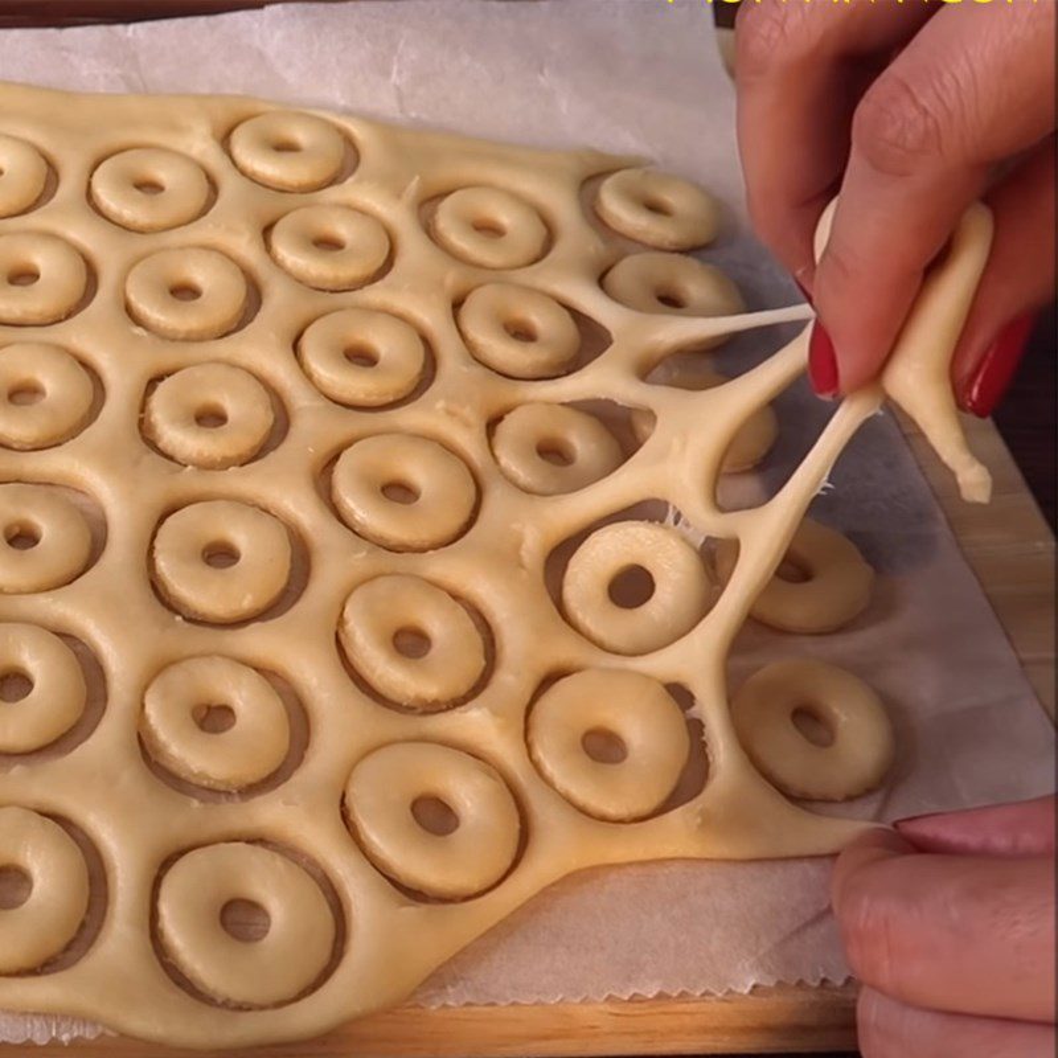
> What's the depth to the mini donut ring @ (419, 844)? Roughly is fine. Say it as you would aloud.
thirty-eight centimetres
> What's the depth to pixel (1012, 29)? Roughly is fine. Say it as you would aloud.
thirty centimetres
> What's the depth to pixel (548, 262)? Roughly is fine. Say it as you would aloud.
forty-nine centimetres
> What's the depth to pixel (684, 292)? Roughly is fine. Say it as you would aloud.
forty-nine centimetres
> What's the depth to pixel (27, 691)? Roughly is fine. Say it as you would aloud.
thirty-nine centimetres
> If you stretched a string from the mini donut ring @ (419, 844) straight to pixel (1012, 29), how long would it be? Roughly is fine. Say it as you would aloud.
seventeen centimetres
